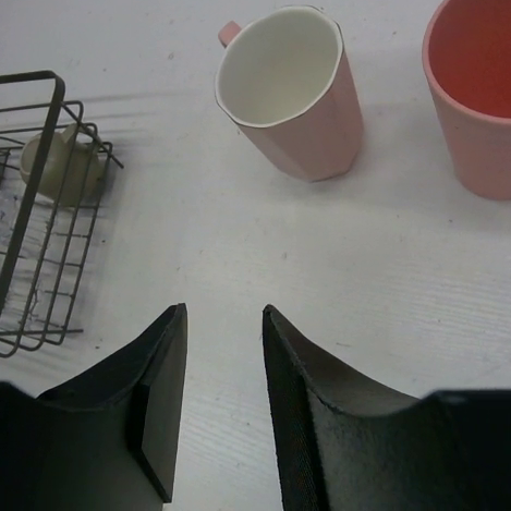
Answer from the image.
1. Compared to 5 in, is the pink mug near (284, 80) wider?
nope
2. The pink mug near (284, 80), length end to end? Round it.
12 cm.
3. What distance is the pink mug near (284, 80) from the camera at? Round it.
Looks like 30 cm.
